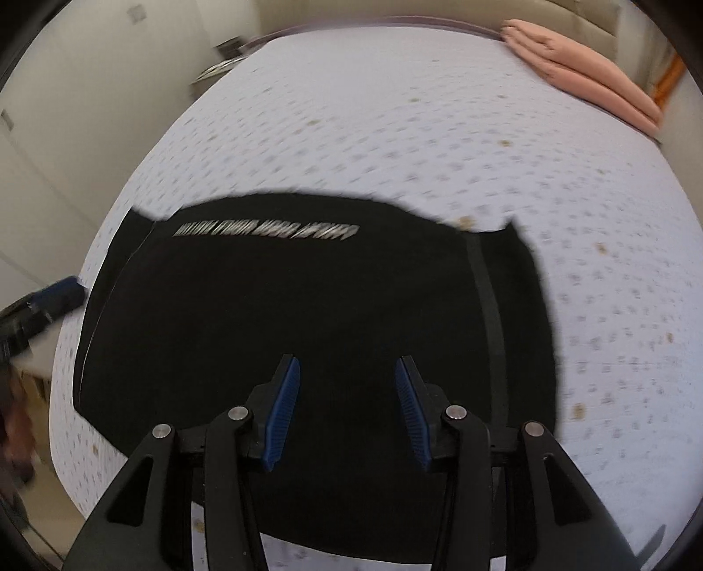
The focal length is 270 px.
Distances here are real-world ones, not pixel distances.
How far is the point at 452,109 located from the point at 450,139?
0.396ft

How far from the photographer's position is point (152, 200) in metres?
0.406

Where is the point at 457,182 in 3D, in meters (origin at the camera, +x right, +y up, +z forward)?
(0.146, 0.149, 0.323)

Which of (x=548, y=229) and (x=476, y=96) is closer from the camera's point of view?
(x=548, y=229)

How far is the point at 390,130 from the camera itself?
383 mm

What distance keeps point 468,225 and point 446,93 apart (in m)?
0.374

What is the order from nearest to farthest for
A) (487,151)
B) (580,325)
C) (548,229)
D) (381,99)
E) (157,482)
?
1. (157,482)
2. (580,325)
3. (548,229)
4. (487,151)
5. (381,99)

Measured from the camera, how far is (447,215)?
0.304m

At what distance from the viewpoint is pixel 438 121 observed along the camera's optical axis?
15.19 inches

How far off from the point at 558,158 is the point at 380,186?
355mm

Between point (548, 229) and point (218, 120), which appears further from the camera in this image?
point (218, 120)

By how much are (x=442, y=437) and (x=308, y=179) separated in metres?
0.359

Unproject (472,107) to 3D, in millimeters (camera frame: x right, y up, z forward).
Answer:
(247, 371, 404)

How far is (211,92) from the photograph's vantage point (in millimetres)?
612

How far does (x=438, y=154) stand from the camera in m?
0.349

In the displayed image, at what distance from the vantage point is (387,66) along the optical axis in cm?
51.8

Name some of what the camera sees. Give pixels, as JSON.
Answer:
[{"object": "pink blanket", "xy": [584, 79]}]

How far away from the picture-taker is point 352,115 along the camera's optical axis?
1.361ft
